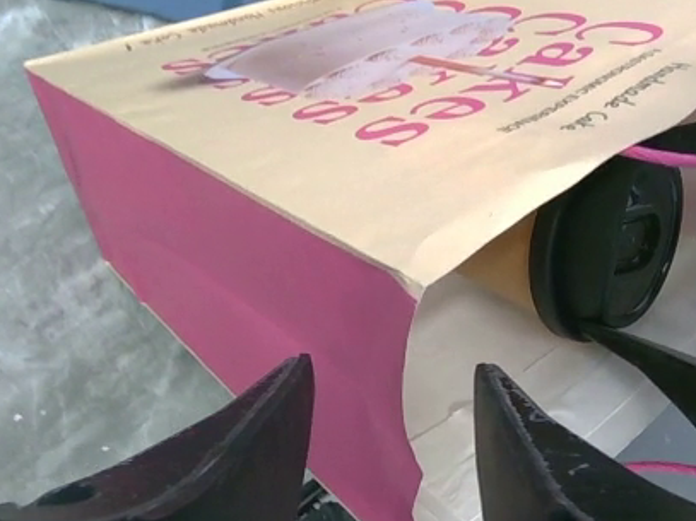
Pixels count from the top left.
Need depth of the surface at <672, 415> from the camera.

Roughly 527 millimeters

Need depth of the surface at <637, 351> from the camera.

Roughly 222 millimeters

Need depth of the surface at <0, 197> from the camera.

Roughly 369 millimeters

Need depth of the surface at <123, 280> from the camera.

Roughly 355 millimeters

Need depth of the surface at <40, 385> from the camera.

Roughly 357 millimeters

Need depth of the surface at <457, 245> from the camera.

Roughly 127 millimeters

